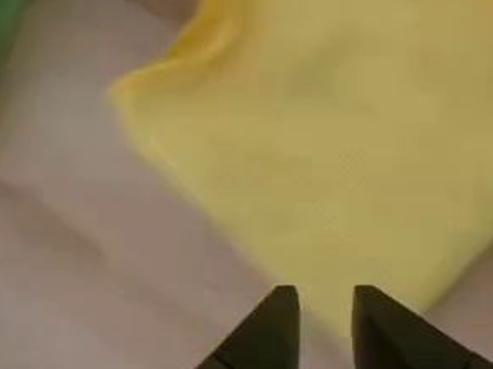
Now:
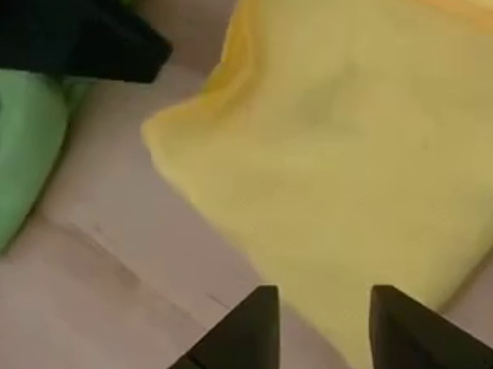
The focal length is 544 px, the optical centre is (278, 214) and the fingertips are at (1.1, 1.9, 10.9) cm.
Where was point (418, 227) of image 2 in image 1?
[420, 215]
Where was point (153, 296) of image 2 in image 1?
[111, 265]
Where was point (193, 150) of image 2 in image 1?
[170, 116]
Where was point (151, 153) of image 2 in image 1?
[120, 116]
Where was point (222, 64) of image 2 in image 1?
[200, 19]
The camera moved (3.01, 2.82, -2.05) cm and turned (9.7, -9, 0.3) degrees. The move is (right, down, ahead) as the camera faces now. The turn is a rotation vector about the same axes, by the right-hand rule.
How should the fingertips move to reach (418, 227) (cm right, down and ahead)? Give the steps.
In image 1: (420, 215)
Lens distortion: small
Corrected for the turn = (420, 215) rotated by (-9.7, 9, -0.3) degrees = (519, 310)
Parallax in x = 519 − 418 = 101 px
Pixels from centre = 519 − 278 = 241 px
Depth = (focal length × move right − pixels from centre × move ahead) ÷ parallax = (544 × 3.01 − 241 × (-2.05)) ÷ 101 = (1637.44 − (-494.05)) ÷ 101 = 2131.49 ÷ 101 = 21.1 cm
Right of the camera = (x − centre x) × depth ÷ focal length = (418 − 278) × 21.1 ÷ 544 = 5.4 cm
Down from the camera = (y − centre y) × depth ÷ focal length = (227 − 214) × 21.1 ÷ 544 = 0.5 cm
From the fingertips = (right, down, depth) − fingertips = (5.4, 0.5, 21.1) − (1.1, 1.9, 10.9) = (4.3, -1.4, 10.2) cm
Between the fingers? no
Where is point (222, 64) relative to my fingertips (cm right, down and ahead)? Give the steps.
In image 1: (200, 19)
Lens distortion: small
Corrected for the turn = (200, 19) rotated by (-9.7, 9, -0.3) degrees = (287, 120)
Parallax in x = 287 − 222 = 65 px
Pixels from centre = 287 − 278 = 9 px
Depth = (focal length × move right − pixels from centre × move ahead) ÷ parallax = (544 × 3.01 − 9 × (-2.05)) ÷ 65 = (1637.44 − (-18.45)) ÷ 65 = 1655.89 ÷ 65 = 25.5 cm
Right of the camera = (x − centre x) × depth ÷ focal length = (222 − 278) × 25.5 ÷ 544 = -2.6 cm
Down from the camera = (y − centre y) × depth ÷ focal length = (64 − 214) × 25.5 ÷ 544 = -7.0 cm
From the fingertips = (right, down, depth) − fingertips = (-2.6, -7.0, 25.5) − (1.1, 1.9, 10.9) = (-3.7, -8.9, 14.6) cm
Between the fingers? no
